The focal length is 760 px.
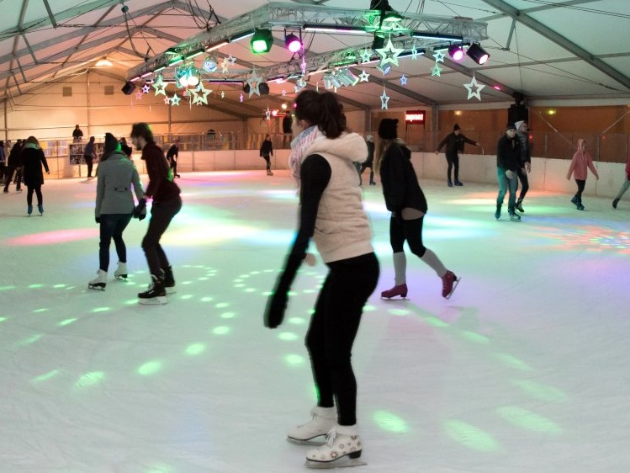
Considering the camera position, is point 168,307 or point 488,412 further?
point 168,307

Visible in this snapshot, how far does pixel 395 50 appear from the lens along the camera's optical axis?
46.0 ft

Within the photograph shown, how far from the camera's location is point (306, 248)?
2801mm

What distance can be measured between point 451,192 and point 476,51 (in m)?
3.97

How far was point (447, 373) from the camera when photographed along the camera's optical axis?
417 cm

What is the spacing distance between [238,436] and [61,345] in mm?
1932

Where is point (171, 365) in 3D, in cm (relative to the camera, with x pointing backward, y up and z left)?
(-426, -73, 81)

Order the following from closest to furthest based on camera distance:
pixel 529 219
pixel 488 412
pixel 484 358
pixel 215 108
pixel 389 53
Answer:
pixel 488 412 < pixel 484 358 < pixel 529 219 < pixel 389 53 < pixel 215 108

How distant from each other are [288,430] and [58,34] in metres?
15.6

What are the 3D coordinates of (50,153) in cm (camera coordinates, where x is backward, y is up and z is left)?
(-2619, 289, 922)

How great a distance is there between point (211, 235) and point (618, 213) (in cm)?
674

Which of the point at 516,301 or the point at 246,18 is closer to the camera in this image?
the point at 516,301

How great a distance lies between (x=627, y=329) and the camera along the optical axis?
5.13m

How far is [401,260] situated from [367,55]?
33.4 feet

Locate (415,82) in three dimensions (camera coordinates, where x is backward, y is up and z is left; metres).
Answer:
(-22.31, 4.47, -2.91)

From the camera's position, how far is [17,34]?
44.1 ft

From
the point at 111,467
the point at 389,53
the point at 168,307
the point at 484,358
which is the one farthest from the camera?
the point at 389,53

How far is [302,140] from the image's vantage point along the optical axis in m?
3.01

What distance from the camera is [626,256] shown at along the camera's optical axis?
8189 millimetres

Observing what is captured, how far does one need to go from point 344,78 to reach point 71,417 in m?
15.3

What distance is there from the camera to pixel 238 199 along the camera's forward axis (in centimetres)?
1539

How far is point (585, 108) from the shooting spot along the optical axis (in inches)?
750

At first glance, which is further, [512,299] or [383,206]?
[383,206]
